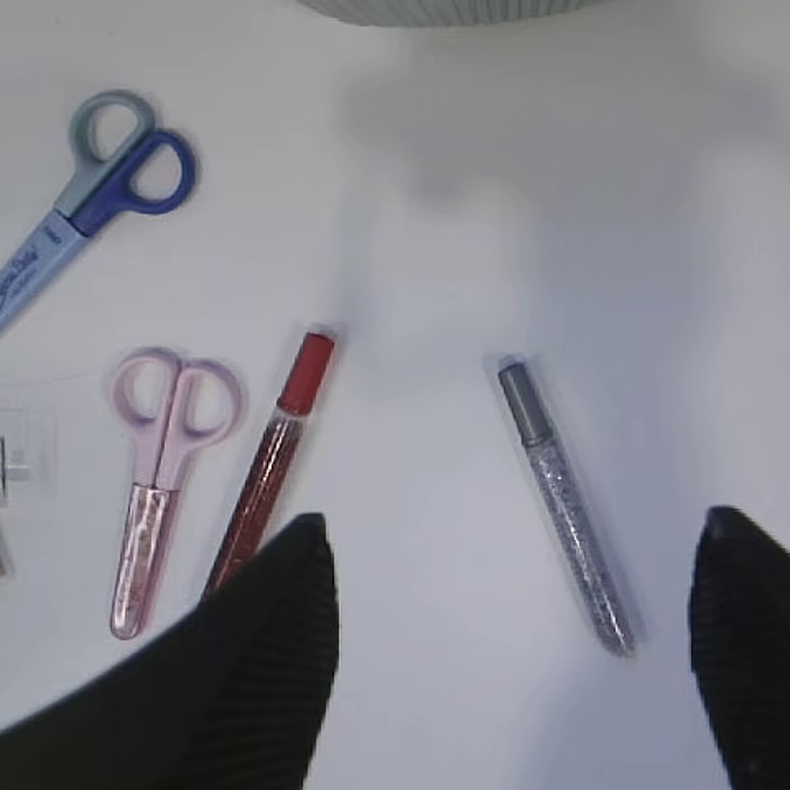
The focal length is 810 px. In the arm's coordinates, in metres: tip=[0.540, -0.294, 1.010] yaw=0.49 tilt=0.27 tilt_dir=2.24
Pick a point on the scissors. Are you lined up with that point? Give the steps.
Scissors: at (97, 193)
Where the gripper would land: (525, 340)
Gap right in the image ≈ -0.171 m
Gap up in the image ≈ 0.060 m
Image right, in the arm's axes = (cos(yaw), sin(yaw)) = (cos(0.49), sin(0.49)) = (0.882, 0.471)
Image up, in the arm's axes = (-sin(yaw), cos(yaw)) = (-0.471, 0.882)
Move = gap right · image right + gap up · image up = -0.171 · (0.882, 0.471) + 0.060 · (-0.471, 0.882) = (-0.179, -0.028) m
New position = tip + move = (0.540, -0.294) + (-0.179, -0.028) = (0.361, -0.322) m
Length of the move = √((-0.179)² + (-0.028)²) = 0.181 m
Lined up (within 0.02 m)? 0.181 ≥ 0.02, so no
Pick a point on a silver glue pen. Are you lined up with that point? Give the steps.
Silver glue pen: at (558, 489)
Where the gripper would land: (525, 340)
Gap right in the image ≈ 0.014 m
Gap up in the image ≈ -0.059 m
Image right, in the arm's axes = (cos(yaw), sin(yaw)) = (cos(0.49), sin(0.49)) = (0.882, 0.471)
Image up, in the arm's axes = (-sin(yaw), cos(yaw)) = (-0.471, 0.882)
Move = gap right · image right + gap up · image up = 0.014 · (0.882, 0.471) + (-0.059) · (-0.471, 0.882) = (0.040, -0.045) m
New position = tip + move = (0.540, -0.294) + (0.040, -0.045) = (0.580, -0.339) m
Length of the move = √(0.040² + (-0.045)²) = 0.060 m
Lined up (within 0.02 m)? 0.060 ≥ 0.02, so no
